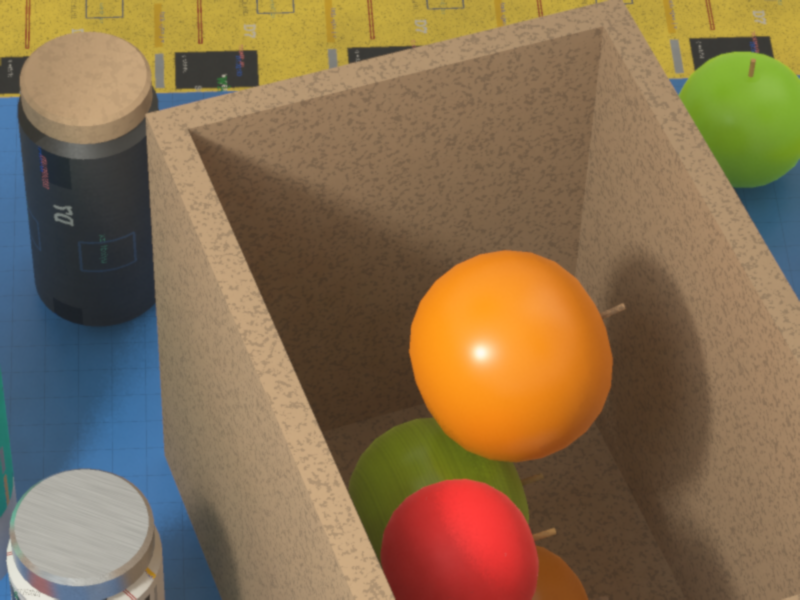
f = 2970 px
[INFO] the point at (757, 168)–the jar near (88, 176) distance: 0.3 m
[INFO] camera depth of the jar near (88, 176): 1.3 m
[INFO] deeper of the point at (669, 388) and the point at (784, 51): The point at (784, 51)
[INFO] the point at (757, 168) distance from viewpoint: 1.4 m
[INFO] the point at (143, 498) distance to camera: 1.1 m
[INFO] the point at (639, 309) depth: 1.2 m
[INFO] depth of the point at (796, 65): 2.7 m
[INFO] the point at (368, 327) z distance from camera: 1.3 m
